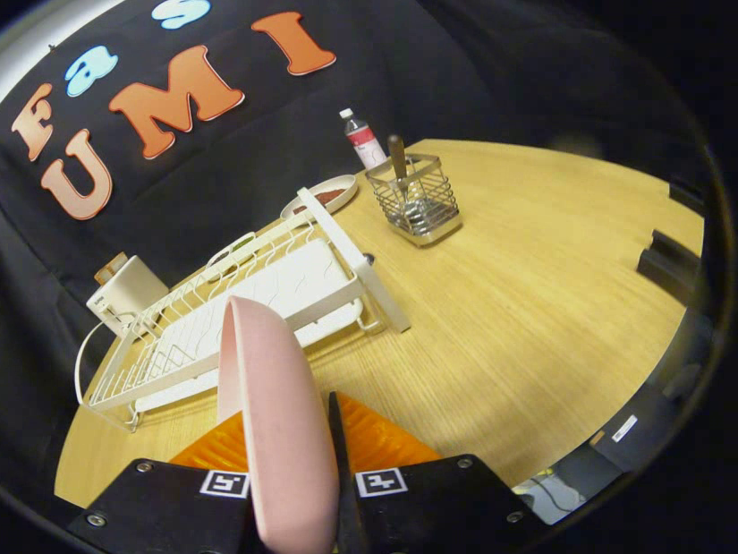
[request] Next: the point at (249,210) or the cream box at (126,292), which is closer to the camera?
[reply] the cream box at (126,292)
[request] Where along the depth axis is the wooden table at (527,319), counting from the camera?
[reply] 202 mm
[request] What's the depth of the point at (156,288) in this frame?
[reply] 589 mm
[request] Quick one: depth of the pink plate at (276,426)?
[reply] 78 mm
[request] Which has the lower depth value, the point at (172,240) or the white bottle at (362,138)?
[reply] the white bottle at (362,138)
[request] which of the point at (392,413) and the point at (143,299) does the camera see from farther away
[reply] the point at (143,299)
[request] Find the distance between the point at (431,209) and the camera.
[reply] 327 mm
